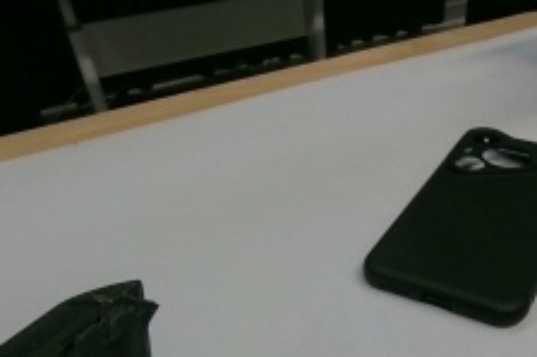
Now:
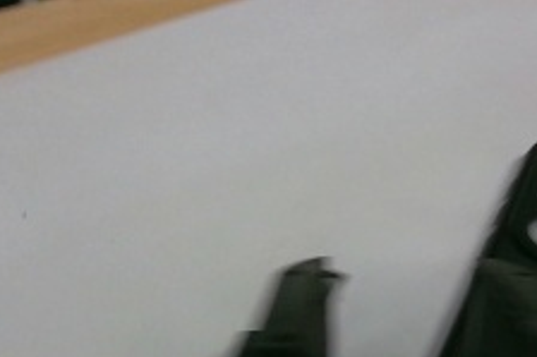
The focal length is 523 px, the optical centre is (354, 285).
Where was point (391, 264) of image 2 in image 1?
[382, 183]
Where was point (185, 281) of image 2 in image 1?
[275, 190]
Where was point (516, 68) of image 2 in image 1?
[459, 108]
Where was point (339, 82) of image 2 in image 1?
[355, 116]
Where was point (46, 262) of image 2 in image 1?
[203, 184]
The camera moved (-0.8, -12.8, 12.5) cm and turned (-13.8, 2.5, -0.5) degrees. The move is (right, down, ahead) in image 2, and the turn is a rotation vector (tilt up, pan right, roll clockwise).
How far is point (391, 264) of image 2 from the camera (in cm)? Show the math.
In image 1: (382, 183)
Lens distortion: small
Without the rotation = (382, 183) rotated by (13.8, -2.5, 0.5) degrees = (362, 43)
Disparity in y = 43 - 264 = -221 px
Pixels from centre = 43 - 285 = -242 px
Depth = (focal length * move down - pixels from centre * move ahead) / disparity = (523 * (-12.8) - (-242) * 12.5) / (-221) = (-6694.4 - (-3025)) / (-221) = -3669.4 / (-221) = 16.6 cm
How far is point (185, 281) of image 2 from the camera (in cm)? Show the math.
In image 1: (275, 190)
Lens distortion: small
Without the rotation = (275, 190) rotated by (13.8, -2.5, 0.5) degrees = (246, 49)
Disparity in y = 49 - 281 = -232 px
Pixels from centre = 49 - 285 = -236 px
Depth = (focal length * move down - pixels from centre * move ahead) / disparity = (523 * (-12.8) - (-236) * 12.5) / (-232) = (-6694.4 - (-2950)) / (-232) = -3744.4 / (-232) = 16.1 cm
